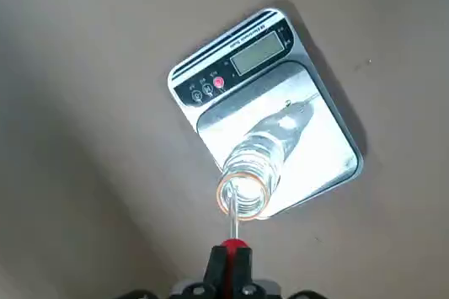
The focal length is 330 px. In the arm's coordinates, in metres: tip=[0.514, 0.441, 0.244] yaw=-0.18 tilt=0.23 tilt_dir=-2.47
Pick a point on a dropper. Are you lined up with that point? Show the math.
Dropper: at (230, 248)
Spot straight below the gripper: (258, 186)
Gap right in the image ~ 0.001 m
Gap up in the image ~ 0.012 m (measured parallel to the ground, though from here the point appears below the landing spot)
Image right, in the arm's axes = (cos(yaw), sin(yaw)) = (cos(-0.18), sin(-0.18)) = (0.984, -0.179)
Image up, in the arm's axes = (-sin(yaw), cos(yaw)) = (0.179, 0.984)
Move = gap right * image right + gap up * image up = 0.001 * (0.984, -0.179) + 0.012 * (0.179, 0.984) = (0.003, 0.012) m
New position = tip + move = (0.514, 0.441) + (0.003, 0.012) = (0.517, 0.453) m
Distance to move = sqrt(0.003**2 + 0.012**2) = 0.012 m
Lined up (within 0.02 m)? 0.012 < 0.02, so yes
